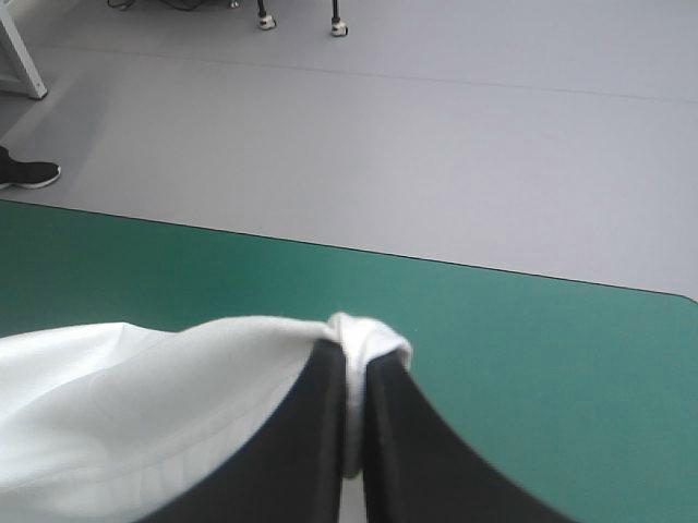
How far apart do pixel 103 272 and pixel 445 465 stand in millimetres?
641

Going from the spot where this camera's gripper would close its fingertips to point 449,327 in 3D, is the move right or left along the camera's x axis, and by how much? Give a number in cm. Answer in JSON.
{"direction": "right", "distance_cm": 10.9}

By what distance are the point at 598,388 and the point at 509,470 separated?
5.04 inches

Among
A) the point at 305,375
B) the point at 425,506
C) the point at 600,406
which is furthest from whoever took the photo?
the point at 600,406

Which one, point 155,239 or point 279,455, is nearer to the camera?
point 279,455

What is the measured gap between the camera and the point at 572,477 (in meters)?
0.477

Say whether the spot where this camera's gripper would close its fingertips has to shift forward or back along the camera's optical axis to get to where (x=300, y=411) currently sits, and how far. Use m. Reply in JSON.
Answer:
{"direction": "back", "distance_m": 0.035}

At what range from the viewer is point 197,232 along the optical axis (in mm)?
681

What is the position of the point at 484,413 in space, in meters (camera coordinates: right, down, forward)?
(0.131, 0.170, 0.518)

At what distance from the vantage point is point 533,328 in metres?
0.581

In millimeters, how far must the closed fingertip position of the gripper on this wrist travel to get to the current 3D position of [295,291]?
500

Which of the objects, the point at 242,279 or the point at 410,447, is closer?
the point at 410,447

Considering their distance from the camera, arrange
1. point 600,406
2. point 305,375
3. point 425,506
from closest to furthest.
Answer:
point 425,506
point 305,375
point 600,406

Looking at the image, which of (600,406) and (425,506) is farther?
(600,406)

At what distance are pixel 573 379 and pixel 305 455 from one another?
0.532 metres

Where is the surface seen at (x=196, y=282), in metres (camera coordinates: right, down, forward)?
(-0.175, 0.054, 0.628)

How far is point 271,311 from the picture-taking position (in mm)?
599

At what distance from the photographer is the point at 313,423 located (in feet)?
0.273

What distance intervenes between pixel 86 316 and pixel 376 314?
31.9cm

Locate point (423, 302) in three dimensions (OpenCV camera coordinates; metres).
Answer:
(0.085, 0.075, 0.606)

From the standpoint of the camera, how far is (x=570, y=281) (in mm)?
625

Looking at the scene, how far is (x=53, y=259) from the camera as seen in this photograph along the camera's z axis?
0.651 metres

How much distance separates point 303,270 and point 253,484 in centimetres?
57.2

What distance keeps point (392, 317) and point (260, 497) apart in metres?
0.534

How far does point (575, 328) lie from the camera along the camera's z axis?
0.581 meters

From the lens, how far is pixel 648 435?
50.2 centimetres

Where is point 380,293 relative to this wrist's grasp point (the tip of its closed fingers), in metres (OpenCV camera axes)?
(0.035, 0.034, 0.492)
